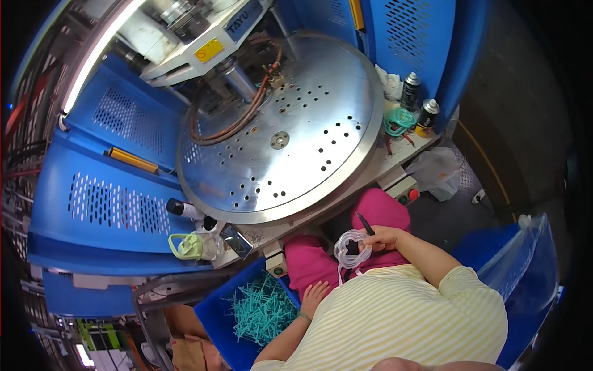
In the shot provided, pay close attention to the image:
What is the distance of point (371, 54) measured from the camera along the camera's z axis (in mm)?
630

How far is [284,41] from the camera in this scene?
85.6cm

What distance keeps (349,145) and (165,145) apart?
1016mm

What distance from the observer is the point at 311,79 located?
0.693 meters

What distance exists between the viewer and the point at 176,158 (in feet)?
2.949

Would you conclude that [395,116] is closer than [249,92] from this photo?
Yes

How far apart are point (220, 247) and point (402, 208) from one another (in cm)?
75.3

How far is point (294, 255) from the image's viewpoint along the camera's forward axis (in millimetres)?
695

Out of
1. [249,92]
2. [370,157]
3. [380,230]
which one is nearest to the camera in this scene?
[380,230]

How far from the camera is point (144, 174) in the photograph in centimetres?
68.8

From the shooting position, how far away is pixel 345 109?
0.604 metres

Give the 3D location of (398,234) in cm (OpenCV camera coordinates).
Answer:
(30.5, 11.8, 45.0)

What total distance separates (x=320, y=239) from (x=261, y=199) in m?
0.408

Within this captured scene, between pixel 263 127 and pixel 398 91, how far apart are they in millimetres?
595

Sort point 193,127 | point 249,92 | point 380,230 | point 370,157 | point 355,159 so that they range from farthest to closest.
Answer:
1. point 193,127
2. point 249,92
3. point 370,157
4. point 355,159
5. point 380,230

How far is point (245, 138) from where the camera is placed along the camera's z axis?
2.403 feet

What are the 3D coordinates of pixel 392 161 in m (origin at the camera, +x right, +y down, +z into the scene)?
(0.376, -0.110, 0.607)

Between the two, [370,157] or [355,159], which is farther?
[370,157]

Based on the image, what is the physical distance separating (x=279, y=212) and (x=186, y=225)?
0.521 meters

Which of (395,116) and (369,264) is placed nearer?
(369,264)

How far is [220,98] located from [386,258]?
0.982 meters

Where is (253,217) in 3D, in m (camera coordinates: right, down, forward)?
(-0.118, 0.087, 0.633)

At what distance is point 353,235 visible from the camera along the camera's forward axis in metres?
0.492
